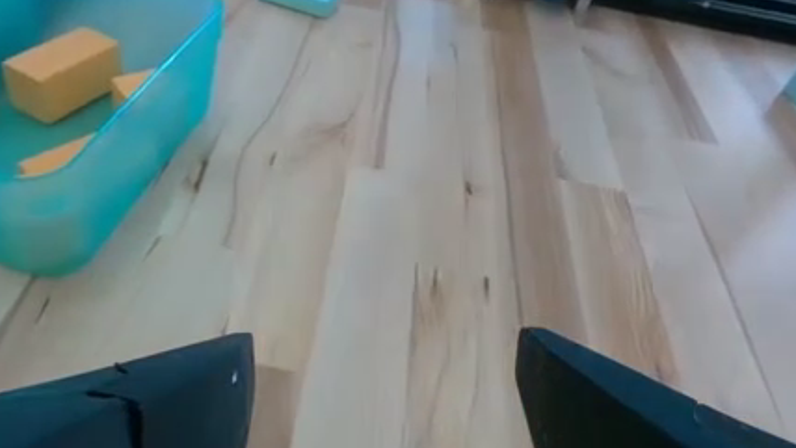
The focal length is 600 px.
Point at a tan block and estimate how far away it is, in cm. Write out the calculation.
Pixel: (58, 73)
Opposite edges: (12, 100), (117, 47)
Size in pixels = sqrt((117 - 12)^2 + (100 - 47)^2) = 118 px
Physical size ≈ 6.6 cm
Depth = focal length * physical size / size in pixels = 600 * 6.6 / 118 = 33.6 cm
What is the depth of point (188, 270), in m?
0.291
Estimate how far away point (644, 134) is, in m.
0.434
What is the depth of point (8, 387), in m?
0.238
